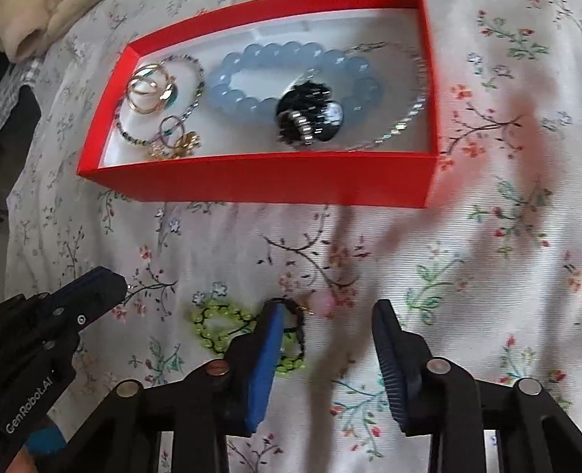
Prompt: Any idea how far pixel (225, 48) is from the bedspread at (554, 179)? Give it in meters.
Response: 0.183 m

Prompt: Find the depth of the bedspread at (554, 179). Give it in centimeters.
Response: 10.6 cm

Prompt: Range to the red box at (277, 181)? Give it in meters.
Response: 0.125 m

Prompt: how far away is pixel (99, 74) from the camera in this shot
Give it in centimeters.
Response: 26.2 cm

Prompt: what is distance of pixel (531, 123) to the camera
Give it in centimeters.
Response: 11.7 cm

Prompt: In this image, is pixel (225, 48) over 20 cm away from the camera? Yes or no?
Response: no

